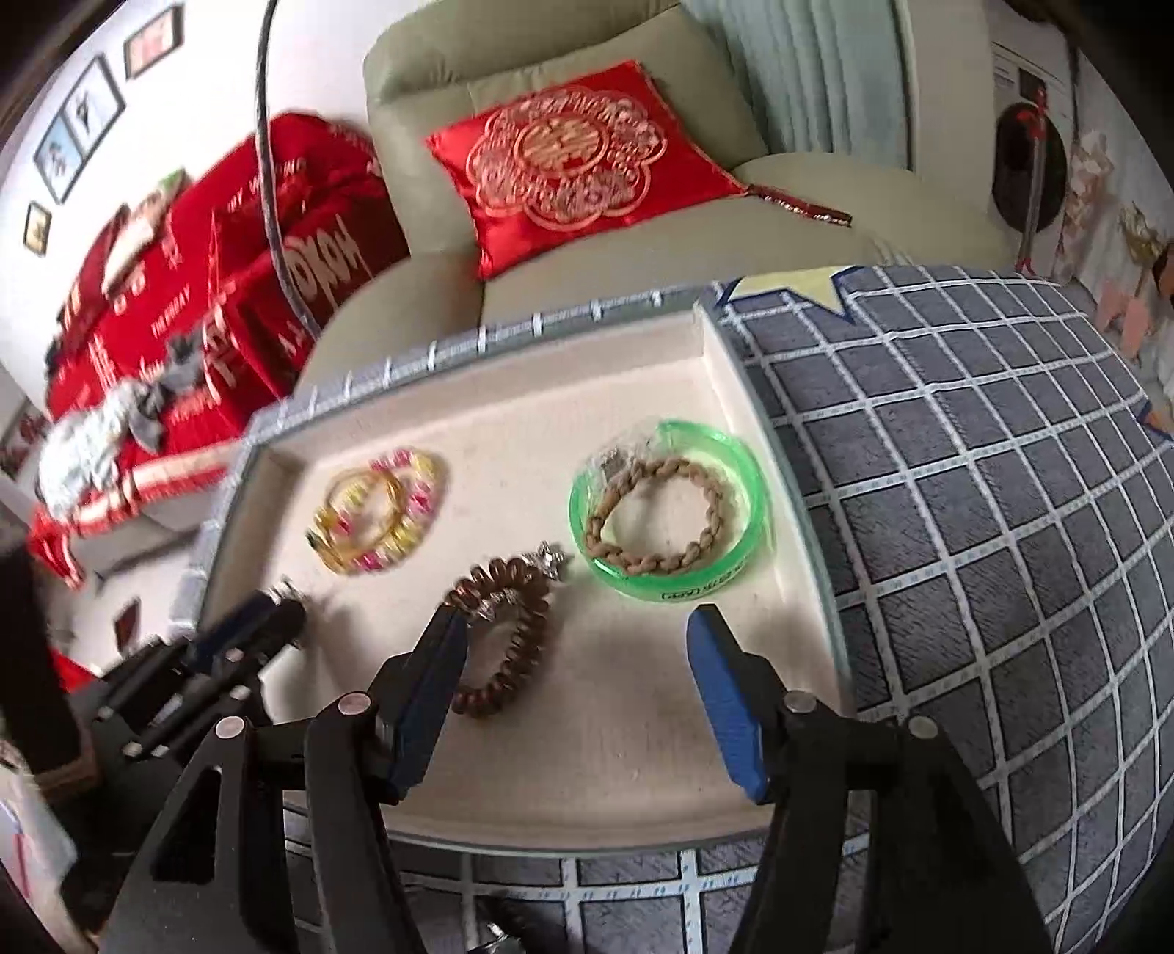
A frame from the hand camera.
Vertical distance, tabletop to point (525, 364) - 0.9 in.
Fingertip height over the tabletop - 1.3 in.
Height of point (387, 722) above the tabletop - 3.4 in.
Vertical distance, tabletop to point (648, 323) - 1.1 in.
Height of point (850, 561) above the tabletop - 0.0 in.
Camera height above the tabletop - 6.1 in.
